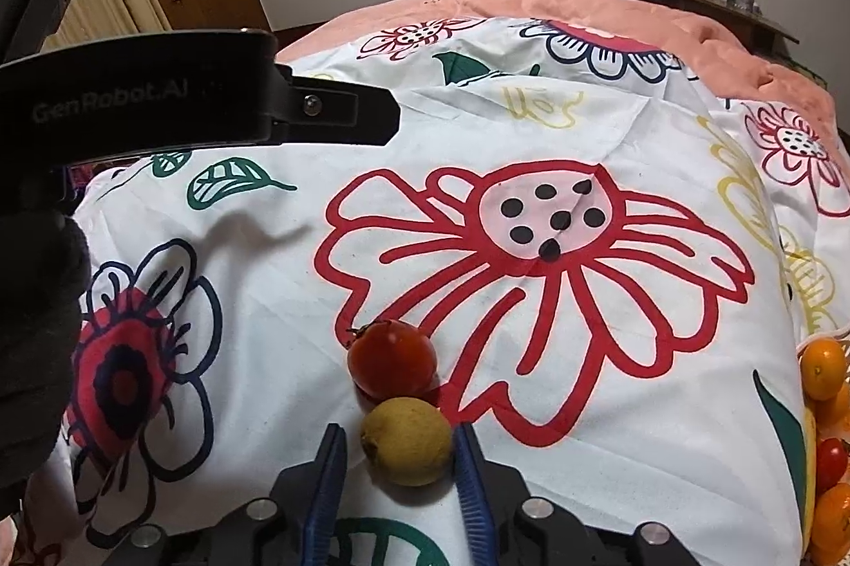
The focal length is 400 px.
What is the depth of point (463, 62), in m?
0.383
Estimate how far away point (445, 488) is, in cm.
11.5
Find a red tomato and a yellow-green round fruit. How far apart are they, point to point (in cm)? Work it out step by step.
Red tomato: pixel (393, 357), depth: about 12.9 cm
Yellow-green round fruit: pixel (406, 440), depth: about 11.1 cm
Offset across the image: about 2.3 cm
Depth offset = 12.9 - 11.1 = 1.8 cm
Straight-line distance = sqrt(offset across the image^2 + depth offset^2) = sqrt(2.3^2 + 1.8^2) = 2.9 cm
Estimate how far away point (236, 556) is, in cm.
6.1
